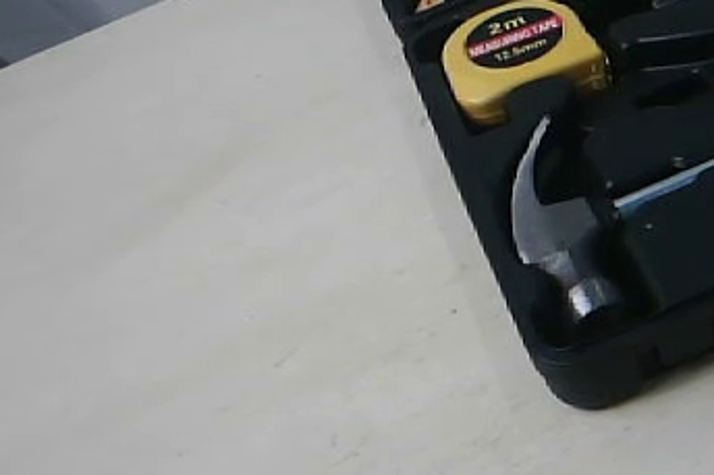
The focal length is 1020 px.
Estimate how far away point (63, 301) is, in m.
0.435
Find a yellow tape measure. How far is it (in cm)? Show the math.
Position in the image: (517, 44)
Opposite edges: (448, 81), (588, 34)
Apparent span = √((588 − 448)² + (81 − 34)²) = 148 px
Real span ≈ 5.7 cm
Distance from the camera = focal length × real span / apparent span = 1020 × 5.7 / 148 = 39.3 cm
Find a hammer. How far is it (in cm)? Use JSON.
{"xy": [553, 233], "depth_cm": 32.3}
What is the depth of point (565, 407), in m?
0.317
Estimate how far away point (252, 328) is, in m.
0.387
